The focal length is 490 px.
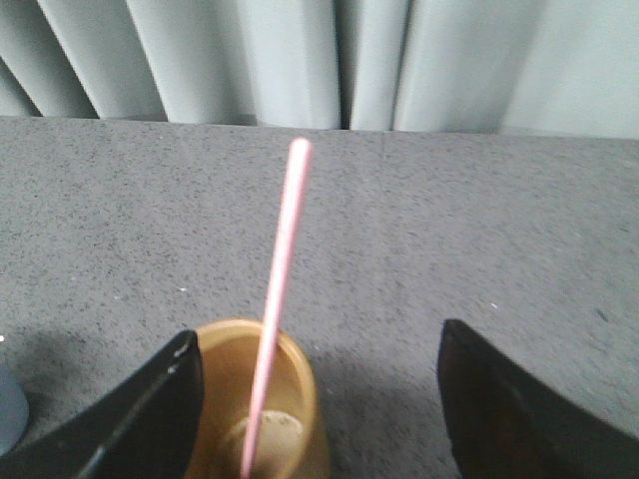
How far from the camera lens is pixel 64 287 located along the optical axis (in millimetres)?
409

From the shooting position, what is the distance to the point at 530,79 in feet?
1.593

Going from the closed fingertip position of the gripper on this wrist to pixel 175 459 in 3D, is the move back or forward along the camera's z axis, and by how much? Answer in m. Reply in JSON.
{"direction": "back", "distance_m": 0.024}

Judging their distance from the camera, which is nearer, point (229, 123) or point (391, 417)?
point (391, 417)

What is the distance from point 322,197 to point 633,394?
10.88 inches

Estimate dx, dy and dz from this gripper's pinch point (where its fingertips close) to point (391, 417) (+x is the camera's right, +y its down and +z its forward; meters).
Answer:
(0.047, 0.095, 0.213)

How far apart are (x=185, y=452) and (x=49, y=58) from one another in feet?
1.765

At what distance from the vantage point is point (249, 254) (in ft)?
1.369

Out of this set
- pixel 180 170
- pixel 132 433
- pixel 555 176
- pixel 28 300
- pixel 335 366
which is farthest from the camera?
pixel 180 170

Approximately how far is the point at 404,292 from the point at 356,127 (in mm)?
197

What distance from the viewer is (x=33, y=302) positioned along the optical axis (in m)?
0.402

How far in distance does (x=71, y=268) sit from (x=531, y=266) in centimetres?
38.0

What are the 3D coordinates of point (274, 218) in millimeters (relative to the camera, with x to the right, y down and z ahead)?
(-38, -9, 440)

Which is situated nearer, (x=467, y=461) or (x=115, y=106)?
(x=467, y=461)

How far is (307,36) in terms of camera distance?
1.393ft

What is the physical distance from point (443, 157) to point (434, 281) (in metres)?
0.140

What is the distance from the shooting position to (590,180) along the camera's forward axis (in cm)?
44.4

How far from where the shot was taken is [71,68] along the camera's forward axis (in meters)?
0.541

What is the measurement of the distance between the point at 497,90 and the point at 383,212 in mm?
178

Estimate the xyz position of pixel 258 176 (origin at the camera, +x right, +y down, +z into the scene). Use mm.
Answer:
(-56, -50, 473)

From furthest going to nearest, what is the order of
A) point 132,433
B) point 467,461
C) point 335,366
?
point 335,366 → point 467,461 → point 132,433

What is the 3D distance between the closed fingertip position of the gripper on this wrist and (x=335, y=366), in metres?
0.246

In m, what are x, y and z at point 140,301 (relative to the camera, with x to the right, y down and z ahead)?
(-0.141, 0.059, 0.396)

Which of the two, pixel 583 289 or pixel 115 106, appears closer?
pixel 583 289

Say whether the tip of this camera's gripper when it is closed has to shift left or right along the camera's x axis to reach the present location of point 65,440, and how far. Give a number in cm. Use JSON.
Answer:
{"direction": "left", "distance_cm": 3.9}

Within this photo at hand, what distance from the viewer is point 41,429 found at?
33.9 centimetres

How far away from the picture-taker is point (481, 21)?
0.411m
